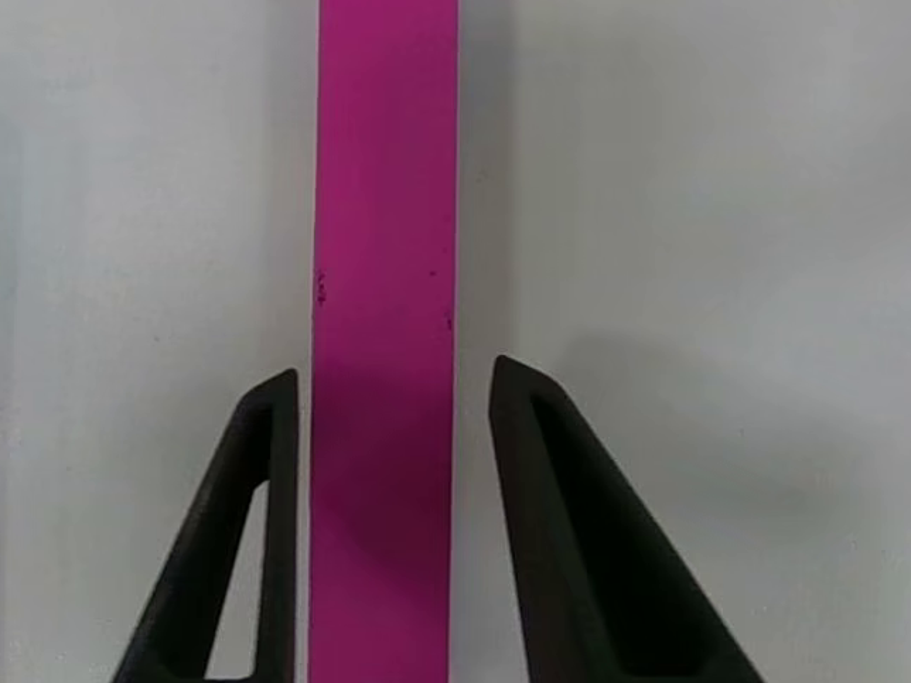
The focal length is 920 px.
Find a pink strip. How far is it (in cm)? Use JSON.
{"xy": [381, 359], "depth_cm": 12.7}
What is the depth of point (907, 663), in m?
0.127
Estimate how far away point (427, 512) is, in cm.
12.6
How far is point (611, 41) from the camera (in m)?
0.135
